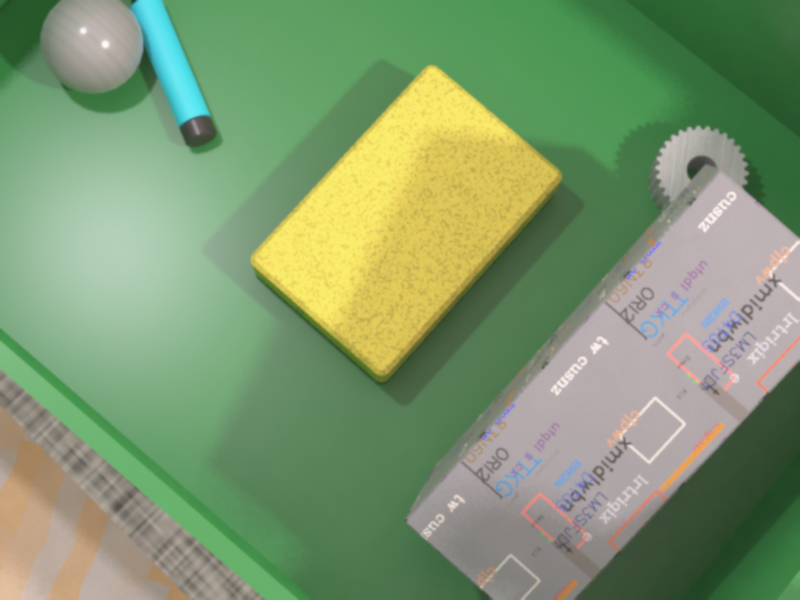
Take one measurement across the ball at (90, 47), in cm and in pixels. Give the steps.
True size ≈ 4.2 cm
Edges: (41, 47), (142, 47)
Size in the image = 142 − 41 = 101 px
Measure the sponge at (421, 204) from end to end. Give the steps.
True size ≈ 11.6 cm
Edges: (312, 326), (498, 119)
Size in the image = √((498 − 312)² + (326 − 119)²) = 278 px
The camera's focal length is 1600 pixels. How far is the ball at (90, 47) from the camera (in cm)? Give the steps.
Distance from the camera = focal length × true size ÷ size in the image = 1600 × 4.2 ÷ 101 = 66.5 cm
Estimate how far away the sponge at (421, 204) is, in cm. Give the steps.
Distance from the camera = focal length × true size ÷ size in the image = 1600 × 11.6 ÷ 278 = 66.8 cm
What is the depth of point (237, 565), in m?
0.497
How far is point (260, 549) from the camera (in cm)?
66.3
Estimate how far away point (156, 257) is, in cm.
68.6
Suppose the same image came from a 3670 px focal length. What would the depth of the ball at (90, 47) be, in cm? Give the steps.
Distance from the camera = focal length × true size ÷ size in the image = 3670 × 4.2 ÷ 101 = 152.6 cm
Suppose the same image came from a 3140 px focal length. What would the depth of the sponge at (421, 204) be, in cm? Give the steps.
Distance from the camera = focal length × true size ÷ size in the image = 3140 × 11.6 ÷ 278 = 131.0 cm
